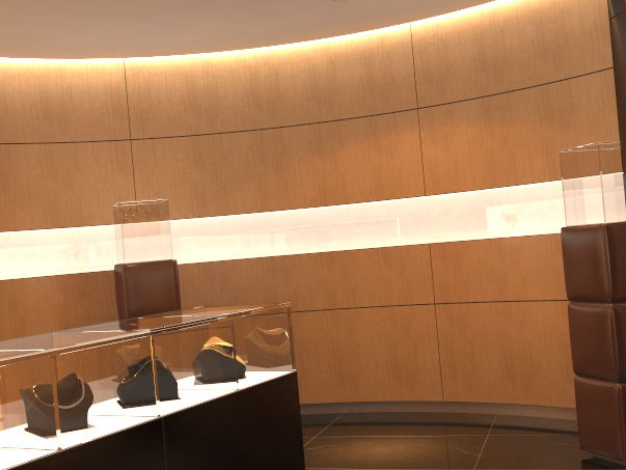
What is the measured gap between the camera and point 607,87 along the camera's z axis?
269 inches

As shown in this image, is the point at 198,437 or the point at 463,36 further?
the point at 463,36

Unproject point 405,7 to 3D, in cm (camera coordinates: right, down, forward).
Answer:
(72, -178, 732)

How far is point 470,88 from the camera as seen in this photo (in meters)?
7.68

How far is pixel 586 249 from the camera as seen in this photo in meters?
5.95

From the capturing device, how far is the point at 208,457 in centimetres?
414

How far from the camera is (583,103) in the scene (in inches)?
276

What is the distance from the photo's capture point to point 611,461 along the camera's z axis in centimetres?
598

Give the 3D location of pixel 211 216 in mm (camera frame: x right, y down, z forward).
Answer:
(-920, -169, 8275)

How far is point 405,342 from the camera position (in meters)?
8.03

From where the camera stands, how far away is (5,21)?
6.46 m

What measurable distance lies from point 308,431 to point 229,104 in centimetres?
298

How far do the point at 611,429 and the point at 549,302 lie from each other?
1625 millimetres

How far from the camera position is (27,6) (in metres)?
6.16

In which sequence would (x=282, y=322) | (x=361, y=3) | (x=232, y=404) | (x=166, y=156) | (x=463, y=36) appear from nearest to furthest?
(x=232, y=404)
(x=282, y=322)
(x=361, y=3)
(x=463, y=36)
(x=166, y=156)

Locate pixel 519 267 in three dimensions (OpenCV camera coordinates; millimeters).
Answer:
(1633, 257, 7488)

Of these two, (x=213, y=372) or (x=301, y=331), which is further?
(x=301, y=331)

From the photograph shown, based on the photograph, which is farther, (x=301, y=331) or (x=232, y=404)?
(x=301, y=331)

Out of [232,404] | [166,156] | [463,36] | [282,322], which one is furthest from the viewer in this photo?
[166,156]

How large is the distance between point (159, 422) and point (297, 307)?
4470 millimetres

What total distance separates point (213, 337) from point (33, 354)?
119 cm

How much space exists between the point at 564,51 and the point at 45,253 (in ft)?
14.8

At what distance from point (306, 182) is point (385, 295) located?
122cm
